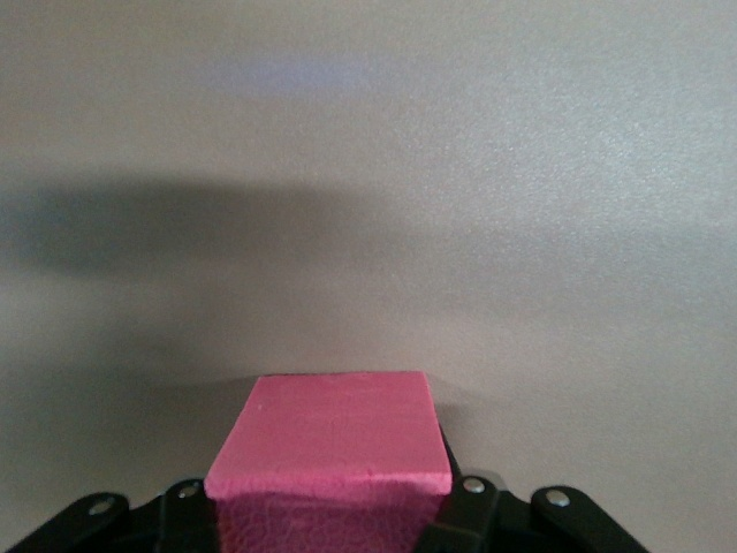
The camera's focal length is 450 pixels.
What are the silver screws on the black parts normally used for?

Fastening parts together

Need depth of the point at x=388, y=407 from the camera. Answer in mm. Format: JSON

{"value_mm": 133}

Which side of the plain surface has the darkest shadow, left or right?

The left side

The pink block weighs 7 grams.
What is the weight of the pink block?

7 grams

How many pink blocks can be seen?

There is one pink block.

